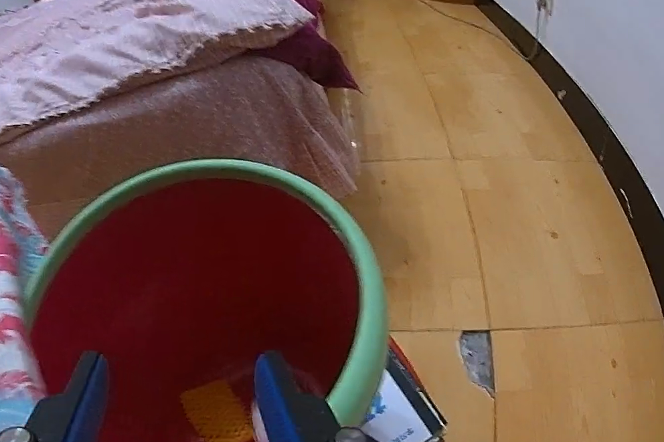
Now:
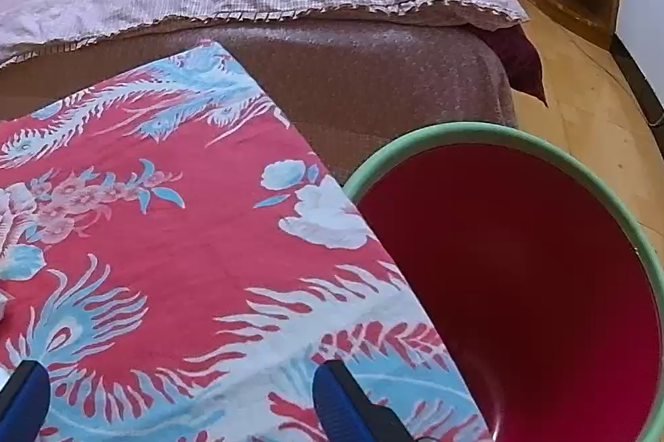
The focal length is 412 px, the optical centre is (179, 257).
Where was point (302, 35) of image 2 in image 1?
[105, 114]
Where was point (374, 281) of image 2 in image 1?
out of view
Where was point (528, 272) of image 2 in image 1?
[275, 281]
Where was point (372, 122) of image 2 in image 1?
hidden
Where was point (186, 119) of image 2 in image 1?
out of view
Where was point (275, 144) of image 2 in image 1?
out of view
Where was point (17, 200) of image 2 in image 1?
out of view
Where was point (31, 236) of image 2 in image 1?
out of view
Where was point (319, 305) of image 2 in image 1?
out of view
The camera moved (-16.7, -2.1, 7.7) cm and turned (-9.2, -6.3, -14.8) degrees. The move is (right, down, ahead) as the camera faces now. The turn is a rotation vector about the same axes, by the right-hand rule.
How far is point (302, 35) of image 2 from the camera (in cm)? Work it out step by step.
Match in image 1: (105, 114)
Lens distortion: too large to triangulate
Estimated depth: about 55.6 cm
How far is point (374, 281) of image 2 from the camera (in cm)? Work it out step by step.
Match in image 1: out of view, so can't triangulate
Estimated depth: about 15.8 cm
